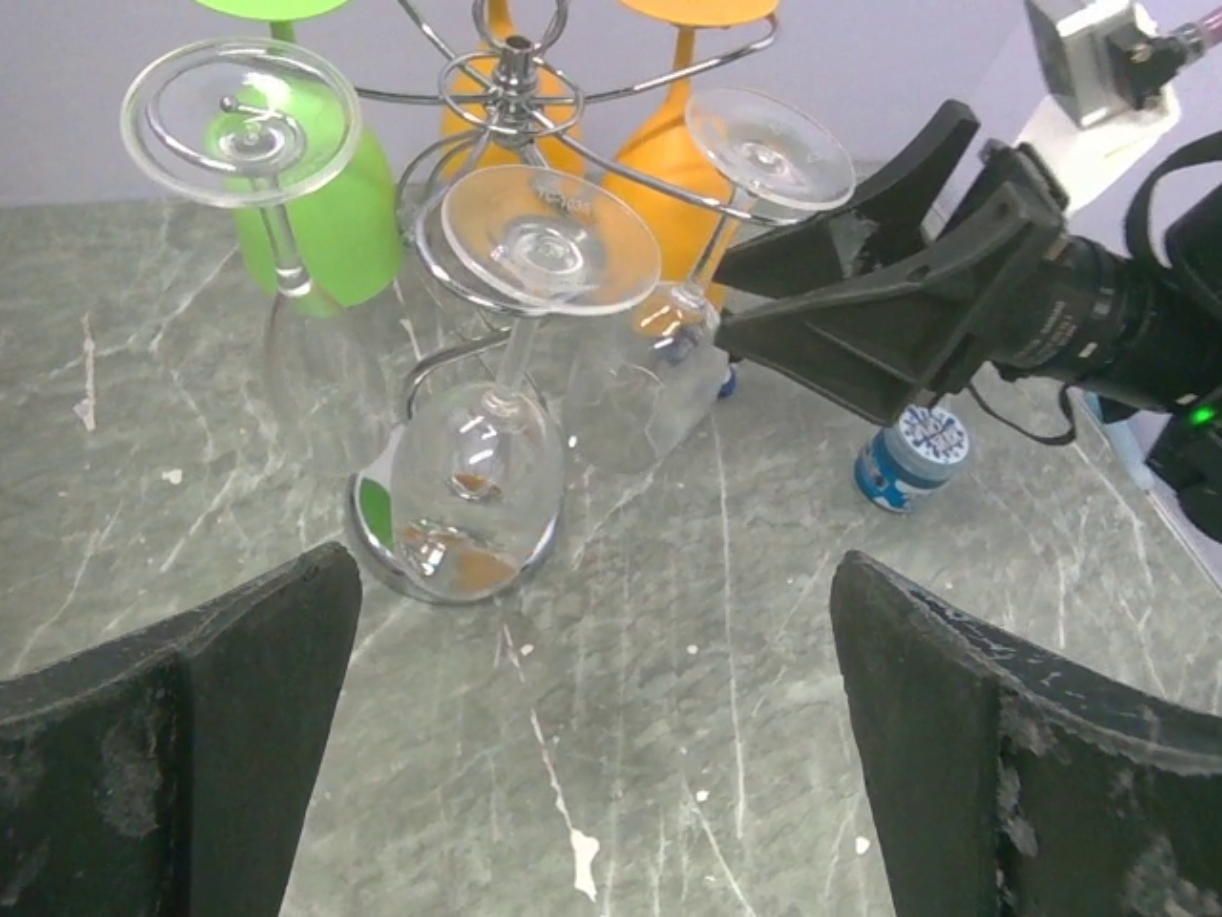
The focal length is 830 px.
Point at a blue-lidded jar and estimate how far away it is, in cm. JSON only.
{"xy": [913, 457], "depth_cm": 61.4}
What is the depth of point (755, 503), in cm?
63.8
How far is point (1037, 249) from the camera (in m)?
0.272
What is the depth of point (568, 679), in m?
0.527
